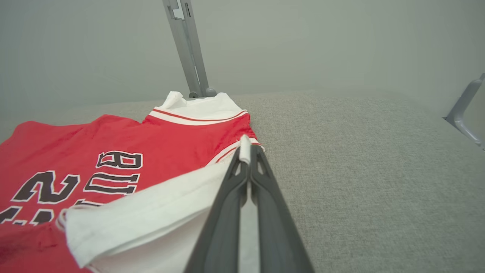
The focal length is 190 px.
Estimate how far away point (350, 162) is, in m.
0.209
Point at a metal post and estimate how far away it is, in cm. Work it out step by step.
Position in the image: (188, 46)
Edges: (177, 51), (199, 44)
Span in pixels = sqrt((199 - 177)^2 + (51 - 44)^2) = 23 px
Real span: about 7.0 cm
Depth = focal length * real span / span in pixels = 190 * 7.0 / 23 = 57.8 cm
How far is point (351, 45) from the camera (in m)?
0.534
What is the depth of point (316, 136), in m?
0.242
